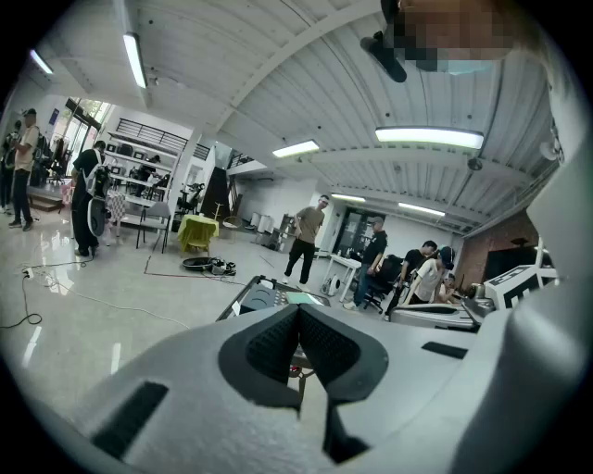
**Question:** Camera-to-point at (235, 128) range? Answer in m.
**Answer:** Roughly 2.77 m

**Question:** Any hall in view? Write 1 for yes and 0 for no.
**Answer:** 1

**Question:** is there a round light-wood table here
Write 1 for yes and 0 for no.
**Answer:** 0

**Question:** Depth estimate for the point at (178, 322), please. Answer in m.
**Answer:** Roughly 0.91 m

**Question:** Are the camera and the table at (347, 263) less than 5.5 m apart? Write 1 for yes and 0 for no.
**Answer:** 1

